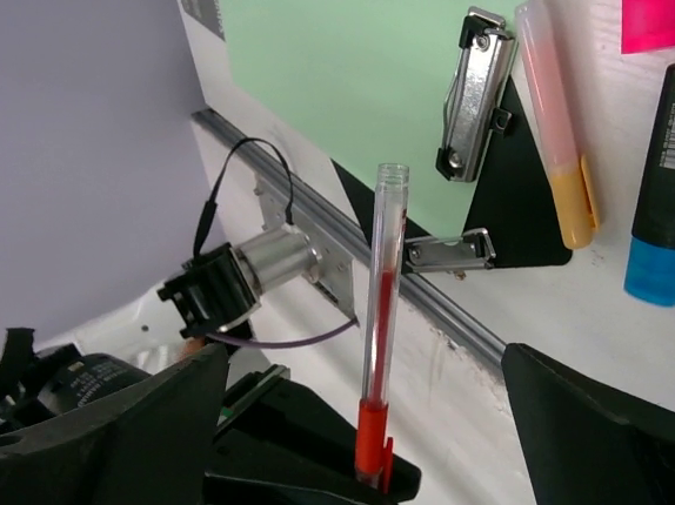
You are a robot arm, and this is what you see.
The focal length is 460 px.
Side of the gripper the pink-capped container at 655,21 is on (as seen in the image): right
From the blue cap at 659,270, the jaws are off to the left as seen in the photo.
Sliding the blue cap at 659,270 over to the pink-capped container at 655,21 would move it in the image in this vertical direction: up.
